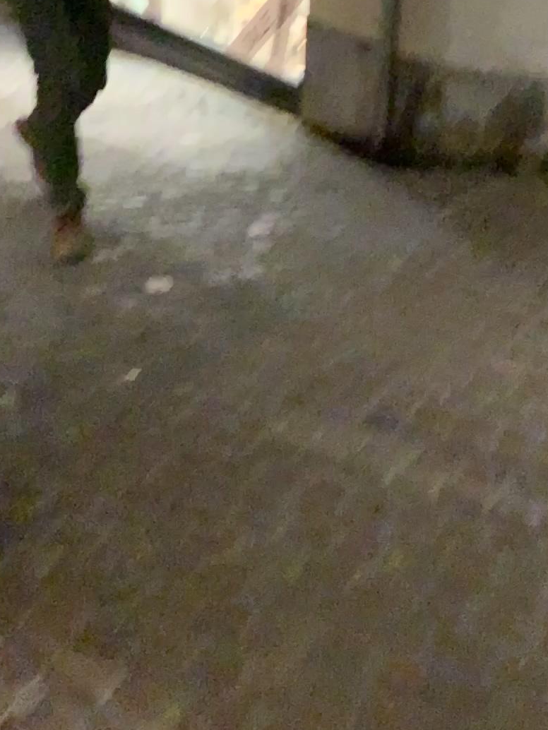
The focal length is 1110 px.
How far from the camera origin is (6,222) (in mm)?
3922

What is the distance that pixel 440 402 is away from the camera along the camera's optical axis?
2.76 metres

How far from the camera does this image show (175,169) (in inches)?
180

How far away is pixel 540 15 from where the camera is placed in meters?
4.26

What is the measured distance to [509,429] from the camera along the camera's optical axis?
266 cm

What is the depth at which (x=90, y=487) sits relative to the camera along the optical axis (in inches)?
92.2

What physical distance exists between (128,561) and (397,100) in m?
3.14

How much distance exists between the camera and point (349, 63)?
4874 millimetres

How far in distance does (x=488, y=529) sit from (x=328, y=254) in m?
1.57

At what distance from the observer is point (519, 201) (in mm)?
4229

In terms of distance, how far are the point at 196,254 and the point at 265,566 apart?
171 cm

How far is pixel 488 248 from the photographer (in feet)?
12.3

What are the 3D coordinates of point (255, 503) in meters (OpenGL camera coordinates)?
(-0.04, -0.28, -2.31)

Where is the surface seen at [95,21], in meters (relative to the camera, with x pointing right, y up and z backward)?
(-0.60, 1.16, -3.72)

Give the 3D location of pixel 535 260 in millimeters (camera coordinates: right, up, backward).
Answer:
(886, 356, -3688)
